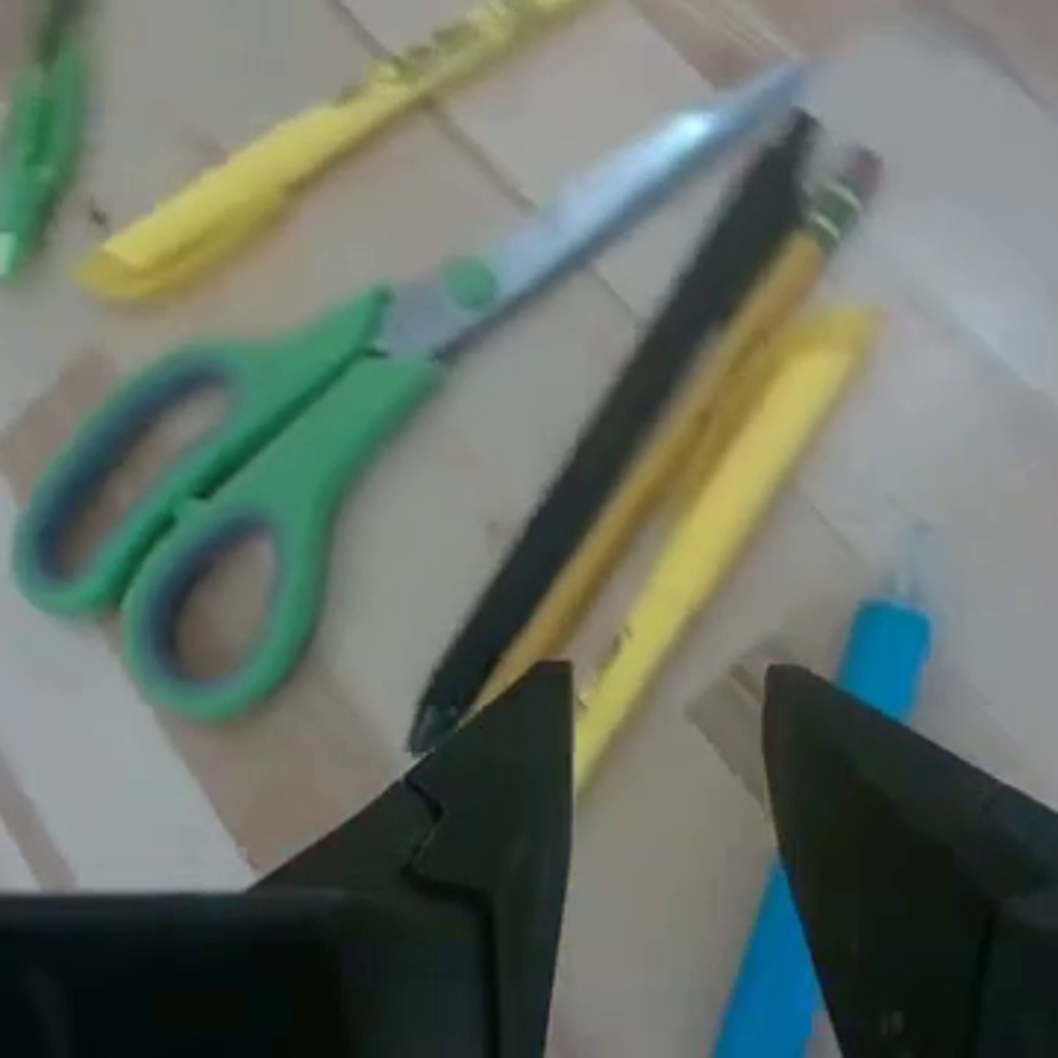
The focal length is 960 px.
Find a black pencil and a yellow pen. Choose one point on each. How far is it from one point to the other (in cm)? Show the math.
Black pencil: pixel (621, 412), depth ~ 18.8 cm
Yellow pen: pixel (709, 530), depth ~ 17.5 cm
Offset in the image plane ~ 2.8 cm
Depth offset = 18.8 - 17.5 = 1.3 cm
Straight-line distance = sqrt(offset in the image plane**2 + depth offset**2) = sqrt(2.8**2 + 1.3**2) = 3.1 cm
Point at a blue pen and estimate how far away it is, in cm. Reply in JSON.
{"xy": [774, 983], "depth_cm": 16.4}
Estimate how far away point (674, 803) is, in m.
0.181
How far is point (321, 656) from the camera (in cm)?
20.0
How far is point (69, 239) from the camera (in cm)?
23.1
